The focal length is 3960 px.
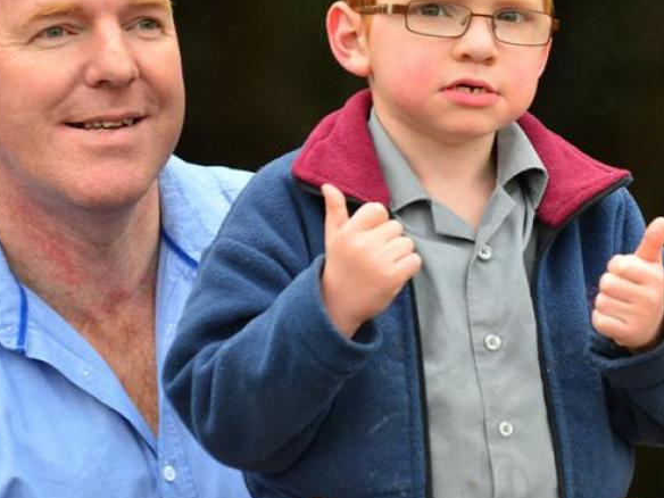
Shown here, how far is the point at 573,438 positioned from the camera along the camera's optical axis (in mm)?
5278

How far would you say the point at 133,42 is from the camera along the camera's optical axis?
636 centimetres

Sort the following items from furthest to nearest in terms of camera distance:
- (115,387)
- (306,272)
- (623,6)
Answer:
1. (623,6)
2. (115,387)
3. (306,272)

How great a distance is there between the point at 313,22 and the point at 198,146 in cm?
59

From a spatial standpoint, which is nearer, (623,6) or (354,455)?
(354,455)

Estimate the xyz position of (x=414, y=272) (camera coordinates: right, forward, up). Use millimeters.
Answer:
(99, 4783, -28)

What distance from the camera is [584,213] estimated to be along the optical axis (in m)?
5.49

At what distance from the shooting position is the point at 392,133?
5316 mm

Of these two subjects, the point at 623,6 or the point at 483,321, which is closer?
the point at 483,321

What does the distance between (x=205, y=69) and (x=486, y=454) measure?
8.66 meters

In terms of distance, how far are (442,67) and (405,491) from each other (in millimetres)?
548

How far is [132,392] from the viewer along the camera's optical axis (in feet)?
21.7

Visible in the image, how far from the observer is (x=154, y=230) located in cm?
684

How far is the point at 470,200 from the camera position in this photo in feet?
17.4

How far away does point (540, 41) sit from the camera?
17.0 feet

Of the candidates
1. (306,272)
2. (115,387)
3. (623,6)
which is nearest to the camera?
(306,272)

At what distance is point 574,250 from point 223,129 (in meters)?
8.35

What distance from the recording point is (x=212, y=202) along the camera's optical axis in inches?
278

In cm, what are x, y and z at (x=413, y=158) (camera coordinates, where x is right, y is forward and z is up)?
(11, 530, 12)

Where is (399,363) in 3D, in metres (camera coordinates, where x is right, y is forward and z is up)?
(0.09, 5.11, -0.15)

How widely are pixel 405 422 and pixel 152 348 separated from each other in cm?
169

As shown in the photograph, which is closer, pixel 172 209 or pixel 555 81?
pixel 172 209

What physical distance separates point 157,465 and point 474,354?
1.35 metres
